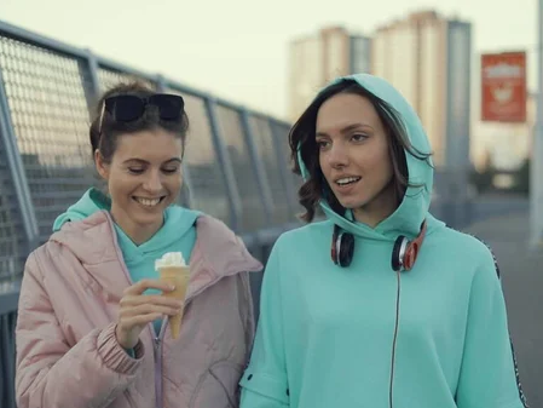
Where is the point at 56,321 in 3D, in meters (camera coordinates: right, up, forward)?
(-0.56, -0.30, 2.50)

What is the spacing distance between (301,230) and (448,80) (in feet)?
157

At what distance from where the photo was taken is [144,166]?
2.64 m

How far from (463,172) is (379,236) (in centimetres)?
3221

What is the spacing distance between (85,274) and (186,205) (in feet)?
14.4

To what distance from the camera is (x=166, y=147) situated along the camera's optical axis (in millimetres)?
2643

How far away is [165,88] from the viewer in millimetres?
7071

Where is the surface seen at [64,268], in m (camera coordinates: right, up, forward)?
(-0.54, -0.17, 2.53)

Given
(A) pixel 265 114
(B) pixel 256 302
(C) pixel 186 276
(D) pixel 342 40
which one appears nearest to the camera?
(C) pixel 186 276

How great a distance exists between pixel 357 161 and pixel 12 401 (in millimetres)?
2119

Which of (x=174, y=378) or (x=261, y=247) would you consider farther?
(x=261, y=247)

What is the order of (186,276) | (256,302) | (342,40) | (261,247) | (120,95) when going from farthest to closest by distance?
(342,40)
(261,247)
(256,302)
(120,95)
(186,276)

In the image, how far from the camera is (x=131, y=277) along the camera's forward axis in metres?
2.59

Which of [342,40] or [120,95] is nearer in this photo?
[120,95]

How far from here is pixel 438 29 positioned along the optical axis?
51.6 metres

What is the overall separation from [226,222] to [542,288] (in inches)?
271

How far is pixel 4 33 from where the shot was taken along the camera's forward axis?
443 centimetres

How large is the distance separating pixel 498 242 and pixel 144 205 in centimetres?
2397

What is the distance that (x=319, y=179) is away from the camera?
280cm

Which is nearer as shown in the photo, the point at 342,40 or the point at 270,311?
the point at 270,311

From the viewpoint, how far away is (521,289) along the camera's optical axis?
44.5 ft

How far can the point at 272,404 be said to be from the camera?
2.53 meters

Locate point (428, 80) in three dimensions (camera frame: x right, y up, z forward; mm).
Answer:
(8321, 6529, 51151)
